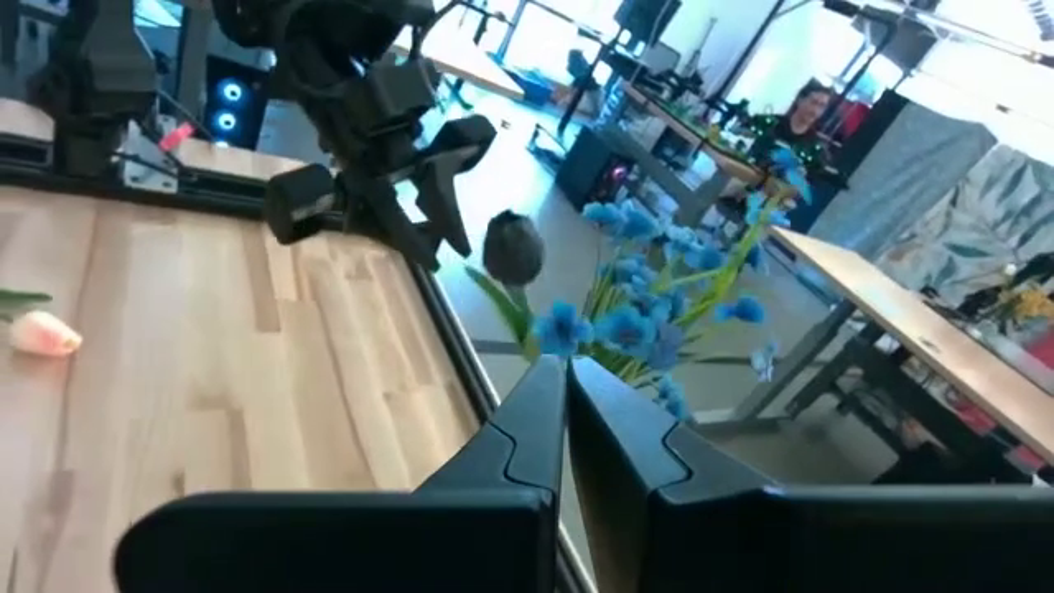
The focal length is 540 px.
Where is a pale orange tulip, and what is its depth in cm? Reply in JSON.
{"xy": [41, 336], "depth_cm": 40.2}
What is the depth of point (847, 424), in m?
2.913
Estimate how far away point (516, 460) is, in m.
0.064
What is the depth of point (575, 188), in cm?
363.0
